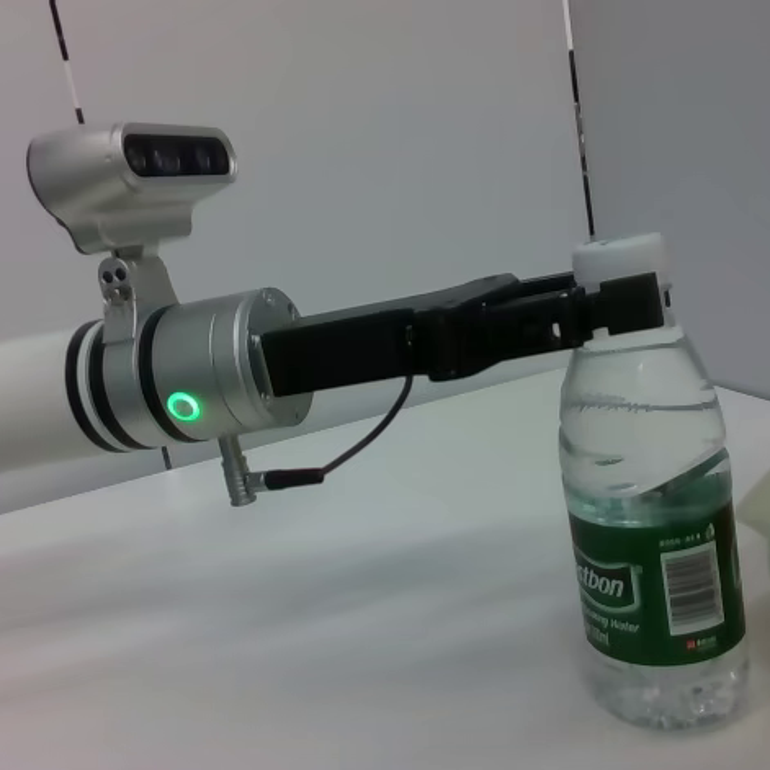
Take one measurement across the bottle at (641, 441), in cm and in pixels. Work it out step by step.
Real span: about 17.9 cm
Edges: (615, 241), (680, 729)
Span in pixels = sqrt((680 - 615)^2 + (729 - 241)^2) = 492 px
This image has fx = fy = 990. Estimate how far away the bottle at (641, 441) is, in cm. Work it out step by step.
Distance = focal length * real span / span in pixels = 990 * 17.9 / 492 = 36.0 cm
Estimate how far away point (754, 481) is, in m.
0.589
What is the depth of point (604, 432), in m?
0.345
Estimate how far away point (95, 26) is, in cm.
75.4
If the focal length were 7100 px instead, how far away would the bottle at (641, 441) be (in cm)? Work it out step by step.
Distance = focal length * real span / span in pixels = 7100 * 17.9 / 492 = 258.3 cm
